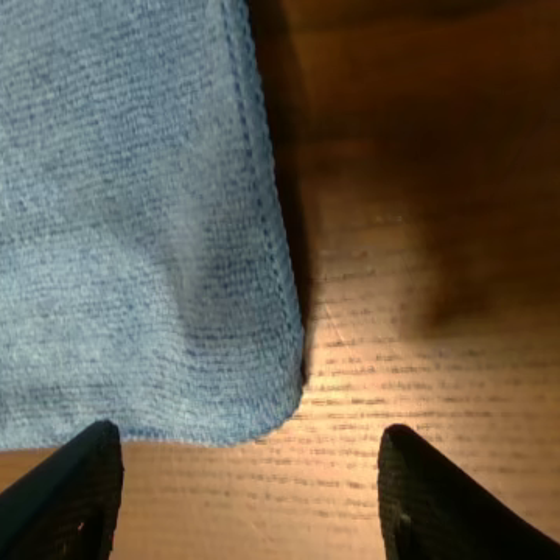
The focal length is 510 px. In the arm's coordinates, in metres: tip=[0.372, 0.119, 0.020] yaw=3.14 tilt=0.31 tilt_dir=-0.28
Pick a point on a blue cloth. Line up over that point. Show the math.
Blue cloth: at (25, 280)
Spot straight below the gripper: (277, 397)
Offset right in the picture ~ -0.072 m
Offset up in the picture ~ 0.019 m
Picture right, in the arm's axes = (cos(yaw), sin(yaw)) = (cos(3.14), sin(3.14)) = (-1.000, 0.002)
Picture up, in the arm's axes = (-sin(yaw), cos(yaw)) = (-0.002, -1.000)
Move = offset right * picture right + offset up * picture up = -0.072 * (-1.000, 0.002) + 0.019 * (-0.002, -1.000) = (0.072, -0.019) m
Target = tip + move = (0.372, 0.119) + (0.072, -0.019) = (0.444, 0.100) m
Distance to move = sqrt(0.072**2 + (-0.019)**2) = 0.074 m
Lined up before moving (within 0.02 m)? 0.074 >= 0.02, so no
